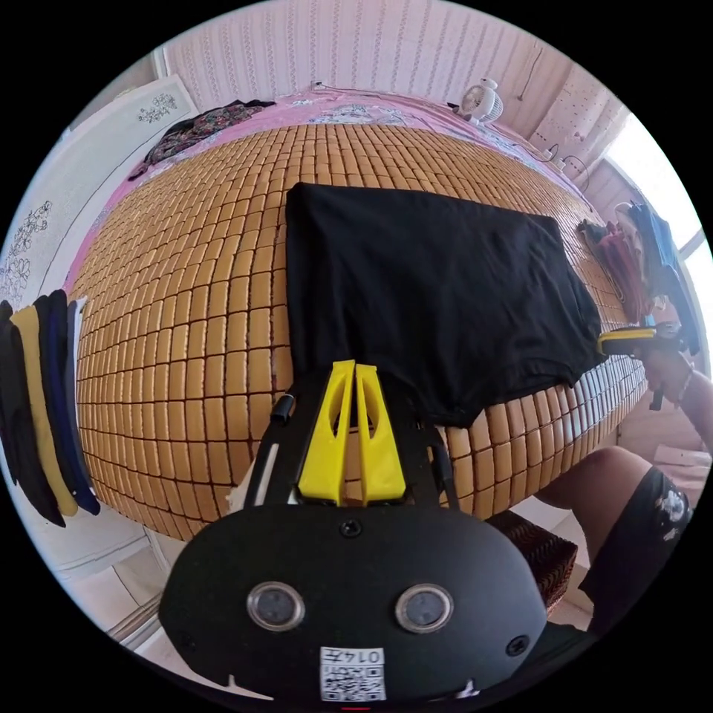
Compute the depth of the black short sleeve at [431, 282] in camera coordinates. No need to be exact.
0.23 meters.
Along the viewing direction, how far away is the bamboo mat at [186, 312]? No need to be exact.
0.20 meters.
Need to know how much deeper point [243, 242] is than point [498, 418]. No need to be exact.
0.03 meters.
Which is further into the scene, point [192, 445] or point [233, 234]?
Point [233, 234].
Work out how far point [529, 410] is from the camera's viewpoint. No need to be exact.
0.20 meters.
